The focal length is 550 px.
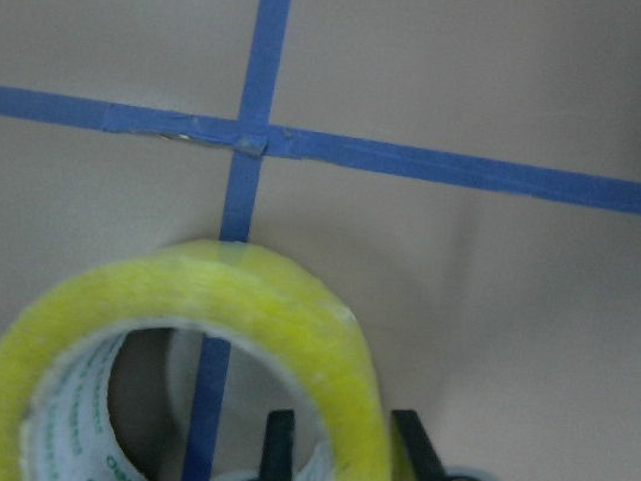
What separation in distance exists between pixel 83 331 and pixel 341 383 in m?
0.067

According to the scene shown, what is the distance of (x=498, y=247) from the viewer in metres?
0.184

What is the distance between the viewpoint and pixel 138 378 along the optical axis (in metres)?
0.192

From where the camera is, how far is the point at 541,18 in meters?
0.178

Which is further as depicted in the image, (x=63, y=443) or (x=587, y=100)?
(x=587, y=100)

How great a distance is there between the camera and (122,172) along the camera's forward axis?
187 millimetres

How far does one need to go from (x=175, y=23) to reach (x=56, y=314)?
4.03 inches

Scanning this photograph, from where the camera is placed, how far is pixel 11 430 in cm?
14.3

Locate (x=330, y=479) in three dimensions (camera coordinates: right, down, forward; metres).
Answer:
(0.003, 0.061, 0.141)

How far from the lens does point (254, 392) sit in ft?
0.626

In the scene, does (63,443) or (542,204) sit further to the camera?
(542,204)

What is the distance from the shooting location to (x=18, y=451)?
5.63 inches

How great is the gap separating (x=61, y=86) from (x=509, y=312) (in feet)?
0.553

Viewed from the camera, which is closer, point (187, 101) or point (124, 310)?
point (124, 310)

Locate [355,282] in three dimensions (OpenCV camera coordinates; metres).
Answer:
(0.012, 0.014, 0.186)

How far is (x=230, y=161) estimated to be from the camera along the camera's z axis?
185 millimetres

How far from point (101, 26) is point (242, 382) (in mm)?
130

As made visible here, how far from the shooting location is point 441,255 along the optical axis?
0.605 ft

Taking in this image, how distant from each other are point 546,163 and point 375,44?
0.220 ft

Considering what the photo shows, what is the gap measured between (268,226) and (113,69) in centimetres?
7.4

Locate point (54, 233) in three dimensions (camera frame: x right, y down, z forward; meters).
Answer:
(-0.093, -0.002, 0.189)
